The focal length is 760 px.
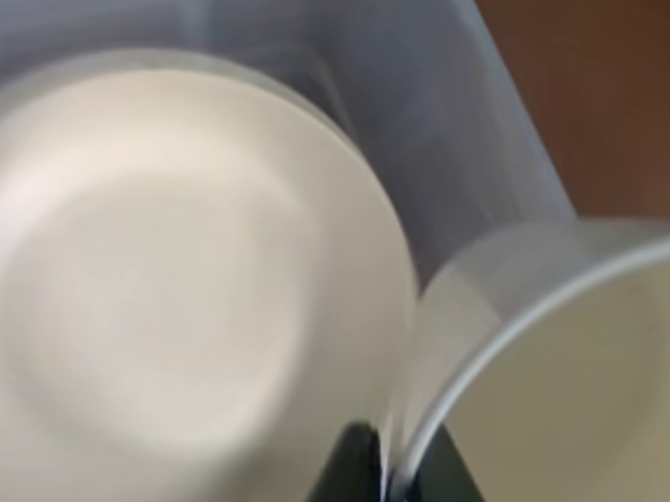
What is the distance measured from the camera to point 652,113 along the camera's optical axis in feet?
1.551

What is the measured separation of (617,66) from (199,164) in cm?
28.8

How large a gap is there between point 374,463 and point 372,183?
255 mm

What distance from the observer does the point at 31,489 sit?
11.68 inches

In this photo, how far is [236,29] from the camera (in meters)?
0.370

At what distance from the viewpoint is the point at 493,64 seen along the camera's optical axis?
295 mm

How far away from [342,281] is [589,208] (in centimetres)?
18.0

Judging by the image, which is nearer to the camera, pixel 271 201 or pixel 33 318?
pixel 33 318

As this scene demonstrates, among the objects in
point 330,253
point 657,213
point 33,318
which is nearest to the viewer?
point 33,318

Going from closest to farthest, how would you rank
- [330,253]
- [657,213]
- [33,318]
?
[33,318], [330,253], [657,213]

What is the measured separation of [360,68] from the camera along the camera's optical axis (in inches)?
15.45

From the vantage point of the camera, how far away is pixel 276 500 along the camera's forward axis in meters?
0.320

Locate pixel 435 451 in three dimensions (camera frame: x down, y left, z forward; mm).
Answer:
(22, -11, 84)

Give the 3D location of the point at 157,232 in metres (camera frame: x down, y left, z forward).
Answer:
(-0.009, 0.079, 0.348)

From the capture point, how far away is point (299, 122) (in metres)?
0.329

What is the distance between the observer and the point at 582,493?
0.157 m

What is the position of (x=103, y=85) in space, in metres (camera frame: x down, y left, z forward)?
(-0.068, 0.093, 0.312)

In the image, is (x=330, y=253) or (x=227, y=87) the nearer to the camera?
(x=227, y=87)

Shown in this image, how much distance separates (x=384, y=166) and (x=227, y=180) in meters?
0.094

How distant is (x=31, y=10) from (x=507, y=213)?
0.207 metres

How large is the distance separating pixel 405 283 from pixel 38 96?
0.543 feet

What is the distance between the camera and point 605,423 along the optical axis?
0.520 feet

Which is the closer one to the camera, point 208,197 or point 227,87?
point 227,87
